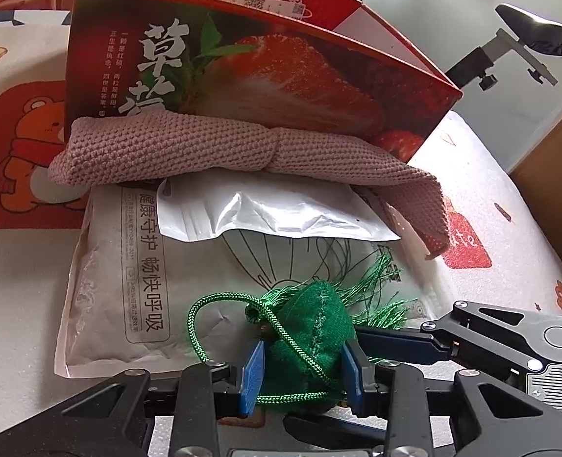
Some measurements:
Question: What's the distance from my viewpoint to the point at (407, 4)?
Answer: approx. 43.2 inches

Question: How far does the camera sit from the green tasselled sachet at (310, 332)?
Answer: approx. 5.9 inches

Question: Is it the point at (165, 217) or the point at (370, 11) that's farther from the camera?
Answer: the point at (370, 11)

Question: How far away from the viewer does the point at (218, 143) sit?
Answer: approx. 8.3 inches

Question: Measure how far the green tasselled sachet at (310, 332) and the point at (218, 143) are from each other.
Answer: approx. 4.8 inches

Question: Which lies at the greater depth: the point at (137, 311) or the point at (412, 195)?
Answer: the point at (412, 195)

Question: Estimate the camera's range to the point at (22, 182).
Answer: approx. 8.2 inches

